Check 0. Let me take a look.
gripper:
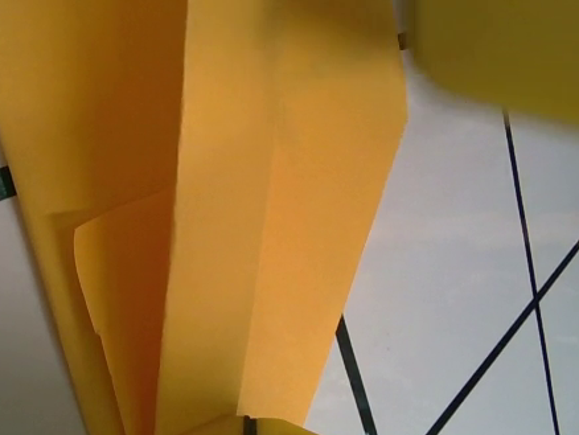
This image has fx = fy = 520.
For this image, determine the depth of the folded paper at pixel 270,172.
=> 94 millimeters
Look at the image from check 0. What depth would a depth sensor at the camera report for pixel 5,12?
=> 68 millimeters
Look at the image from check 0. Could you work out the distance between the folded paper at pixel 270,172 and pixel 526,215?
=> 128 millimeters
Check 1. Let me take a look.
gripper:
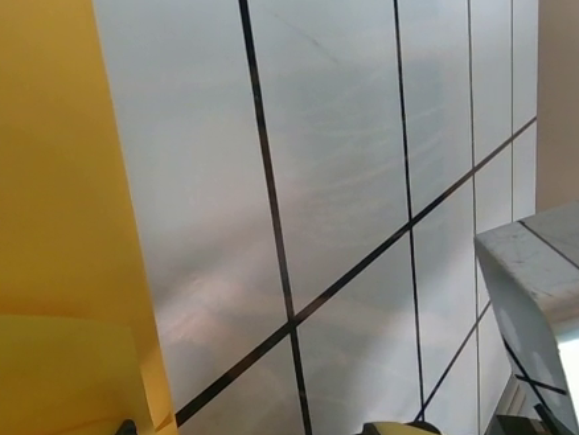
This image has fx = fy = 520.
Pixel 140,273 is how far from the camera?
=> 106 millimeters
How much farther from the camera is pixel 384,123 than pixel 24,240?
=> 130 millimeters
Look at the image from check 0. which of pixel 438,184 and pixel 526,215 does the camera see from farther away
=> Pixel 526,215
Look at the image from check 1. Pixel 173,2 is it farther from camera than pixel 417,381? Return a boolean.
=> False
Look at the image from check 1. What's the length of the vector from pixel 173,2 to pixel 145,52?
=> 15 millimeters
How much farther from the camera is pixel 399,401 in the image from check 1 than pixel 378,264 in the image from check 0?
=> 116 millimeters
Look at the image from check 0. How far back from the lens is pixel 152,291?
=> 80 millimeters
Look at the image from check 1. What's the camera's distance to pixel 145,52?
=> 111 millimeters
